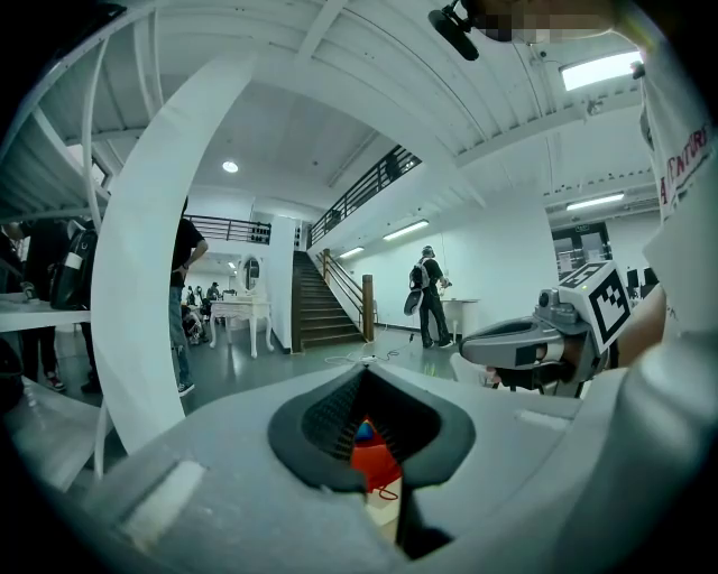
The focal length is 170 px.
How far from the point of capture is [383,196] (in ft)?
9.686

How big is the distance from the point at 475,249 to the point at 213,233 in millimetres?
7299

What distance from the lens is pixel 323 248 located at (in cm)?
509.2

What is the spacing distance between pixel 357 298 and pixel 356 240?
1991mm

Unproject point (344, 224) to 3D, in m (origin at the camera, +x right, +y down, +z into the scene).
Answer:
(-0.417, -1.415, 4.040)

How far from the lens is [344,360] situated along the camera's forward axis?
2.116m

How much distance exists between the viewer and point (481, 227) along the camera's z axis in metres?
2.604

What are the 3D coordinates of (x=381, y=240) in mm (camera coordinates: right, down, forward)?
(570, -1179, 4694)

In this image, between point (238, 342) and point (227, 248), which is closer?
point (238, 342)

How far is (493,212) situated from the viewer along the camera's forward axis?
242.0cm

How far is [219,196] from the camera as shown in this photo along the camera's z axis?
14.991ft

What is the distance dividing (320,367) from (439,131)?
3.057 meters

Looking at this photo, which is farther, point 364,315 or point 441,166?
point 364,315

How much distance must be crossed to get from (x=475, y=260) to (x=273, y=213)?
24.509 feet

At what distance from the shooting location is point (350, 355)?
2.280 m

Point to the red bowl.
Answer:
(373,462)

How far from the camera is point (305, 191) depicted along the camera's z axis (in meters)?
6.151
